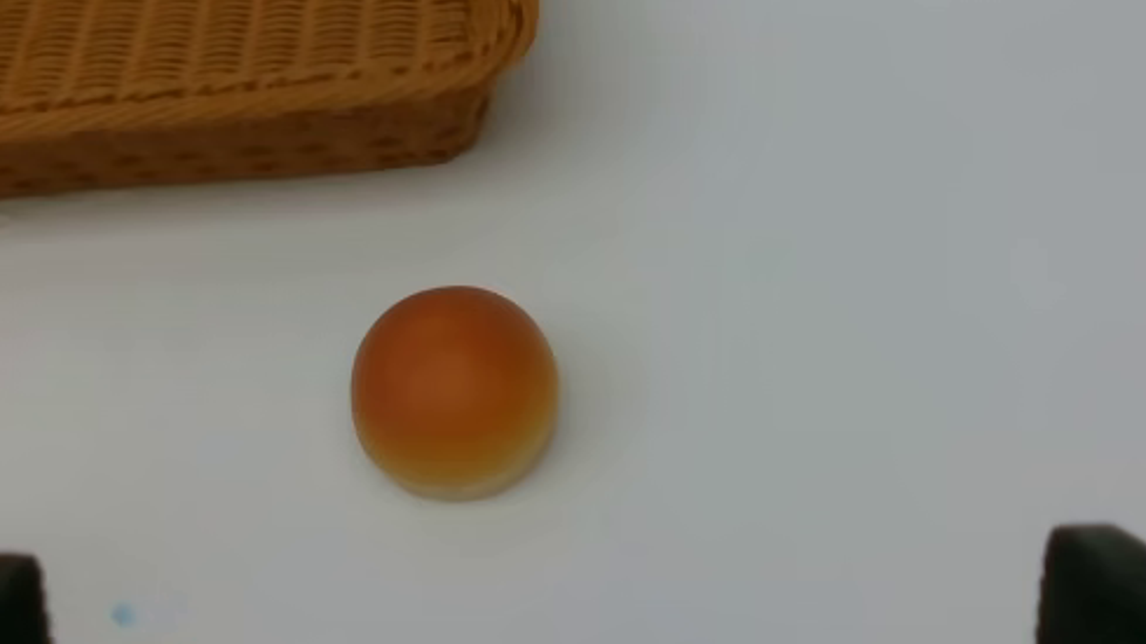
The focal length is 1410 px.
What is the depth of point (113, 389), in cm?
48.6
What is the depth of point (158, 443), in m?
0.47
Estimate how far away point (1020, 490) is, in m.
0.42
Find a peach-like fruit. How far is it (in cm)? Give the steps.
Position in the image: (455, 392)
Edges: (454, 286), (454, 499)
Span in pixels = 499 - 286 = 213 px
Physical span: about 6.5 cm
Depth = focal length * physical span / span in pixels = 1410 * 6.5 / 213 = 43.0 cm
